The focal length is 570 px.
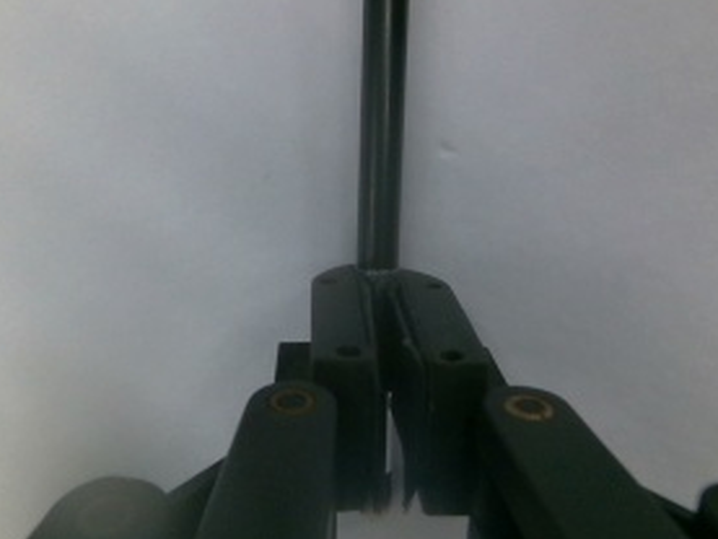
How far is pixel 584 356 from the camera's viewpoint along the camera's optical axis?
0.371 ft

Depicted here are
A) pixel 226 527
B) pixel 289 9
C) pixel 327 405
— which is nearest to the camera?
pixel 226 527

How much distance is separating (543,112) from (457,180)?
0.02m

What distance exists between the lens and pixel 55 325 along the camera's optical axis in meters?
0.12

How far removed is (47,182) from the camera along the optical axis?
0.359 feet

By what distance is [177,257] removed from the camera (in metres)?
0.11

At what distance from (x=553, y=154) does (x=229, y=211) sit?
0.204ft

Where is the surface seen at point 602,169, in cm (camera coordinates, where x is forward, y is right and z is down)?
(10.7, 4.5, -1.8)

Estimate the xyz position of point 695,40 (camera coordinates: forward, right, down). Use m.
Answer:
(0.103, 0.059, -0.040)

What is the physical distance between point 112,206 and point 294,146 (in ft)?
0.13

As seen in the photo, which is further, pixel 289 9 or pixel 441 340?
pixel 289 9

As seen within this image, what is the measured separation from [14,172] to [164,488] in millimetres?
74

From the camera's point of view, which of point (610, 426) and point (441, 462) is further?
point (610, 426)

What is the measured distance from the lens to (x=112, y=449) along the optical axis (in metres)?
0.12

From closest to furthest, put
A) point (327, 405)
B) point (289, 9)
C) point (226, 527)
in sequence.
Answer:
point (226, 527) < point (327, 405) < point (289, 9)

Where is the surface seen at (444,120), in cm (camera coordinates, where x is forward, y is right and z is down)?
(10.6, 1.6, -2.8)

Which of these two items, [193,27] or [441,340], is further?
[193,27]

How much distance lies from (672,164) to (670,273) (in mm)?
20

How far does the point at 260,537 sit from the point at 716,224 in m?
0.10

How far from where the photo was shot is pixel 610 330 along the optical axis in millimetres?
112

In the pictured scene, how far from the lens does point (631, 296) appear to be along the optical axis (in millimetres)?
111

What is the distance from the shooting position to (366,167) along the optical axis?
0.320ft

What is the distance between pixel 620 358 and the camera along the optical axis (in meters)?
0.11
